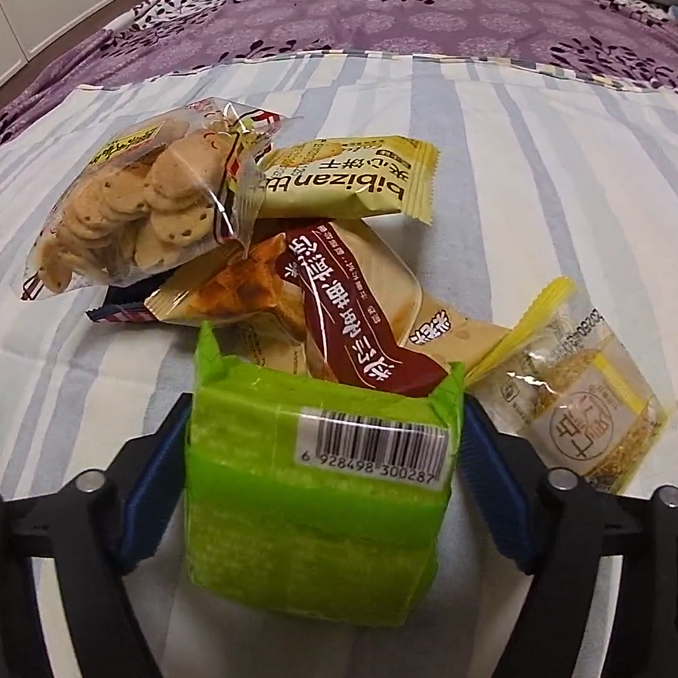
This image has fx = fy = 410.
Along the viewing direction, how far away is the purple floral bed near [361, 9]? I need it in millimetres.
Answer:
605 millimetres
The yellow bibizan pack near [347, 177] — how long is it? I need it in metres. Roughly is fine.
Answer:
0.06 metres
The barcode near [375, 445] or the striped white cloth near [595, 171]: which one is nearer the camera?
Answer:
the barcode
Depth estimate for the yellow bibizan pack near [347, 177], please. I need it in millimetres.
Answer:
123 millimetres
